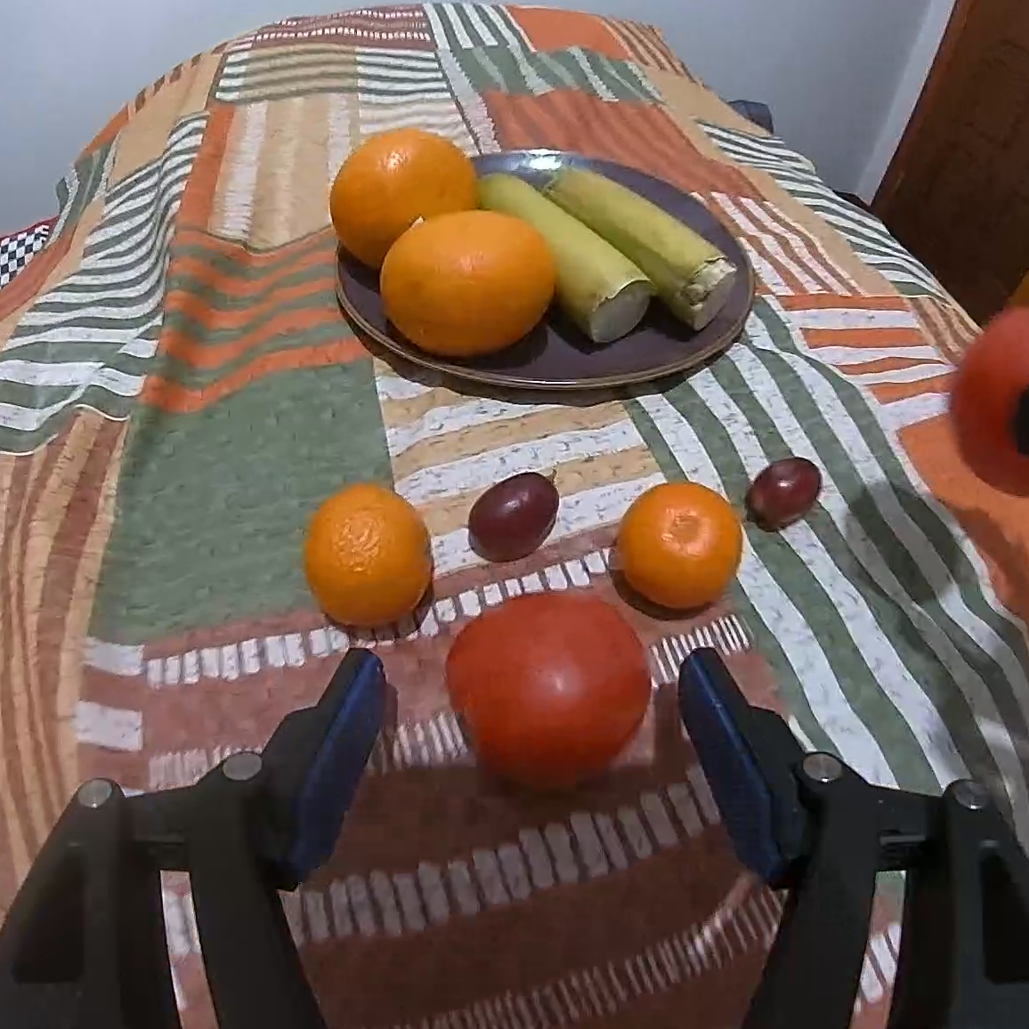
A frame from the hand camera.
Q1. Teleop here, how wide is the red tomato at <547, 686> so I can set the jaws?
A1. The red tomato at <547, 686> measures 44 millimeters across.

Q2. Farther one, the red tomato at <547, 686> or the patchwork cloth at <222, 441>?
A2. In this photo, of the red tomato at <547, 686> and the patchwork cloth at <222, 441>, the more distant one is the patchwork cloth.

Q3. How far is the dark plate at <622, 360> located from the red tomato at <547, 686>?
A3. The distance of the dark plate at <622, 360> from the red tomato at <547, 686> is about 139 millimeters.

